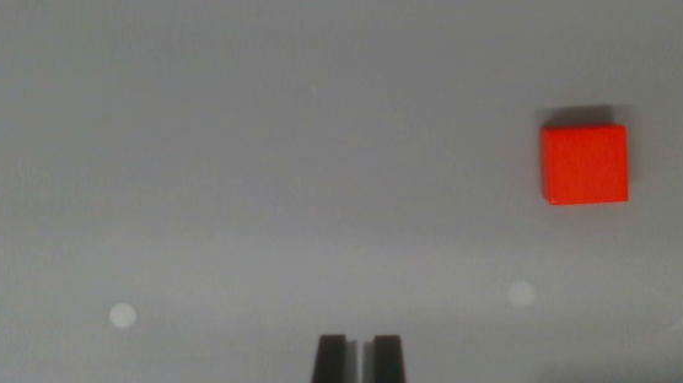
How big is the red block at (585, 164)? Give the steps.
Actual size ≈ 4.7 cm
Edge pixels: (543, 167), (626, 163)
Size in pixels = sqrt((626 - 543)^2 + (167 - 163)^2) = 83 px
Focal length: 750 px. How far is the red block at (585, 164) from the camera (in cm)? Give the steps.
Distance = focal length * actual size / size in pixels = 750 * 4.7 / 83 = 42.5 cm
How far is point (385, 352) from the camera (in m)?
0.140
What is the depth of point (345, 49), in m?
0.447
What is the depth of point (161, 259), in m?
0.459
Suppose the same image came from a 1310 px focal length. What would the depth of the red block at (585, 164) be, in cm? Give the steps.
Distance = focal length * actual size / size in pixels = 1310 * 4.7 / 83 = 74.2 cm
